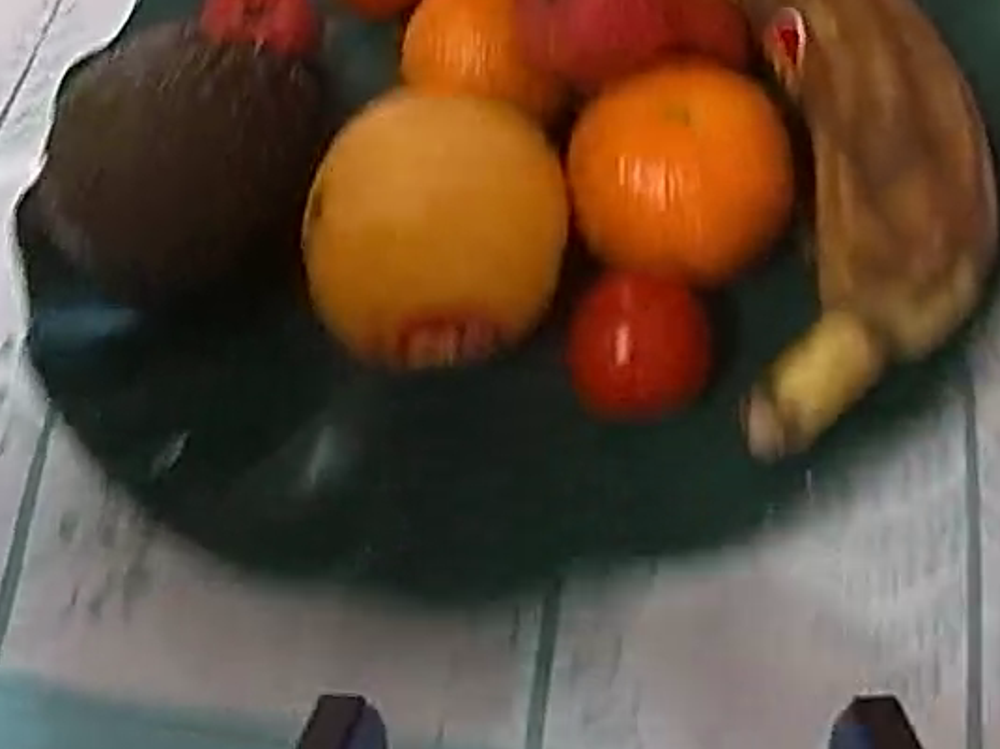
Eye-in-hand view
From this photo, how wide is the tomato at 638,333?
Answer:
The span of the tomato at 638,333 from edge to edge is 1.1 inches.
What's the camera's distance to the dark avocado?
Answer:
The dark avocado has a depth from the camera of 8.4 inches.
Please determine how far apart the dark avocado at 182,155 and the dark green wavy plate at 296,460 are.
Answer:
The vector from the dark avocado at 182,155 to the dark green wavy plate at 296,460 has a length of 2.6 inches.
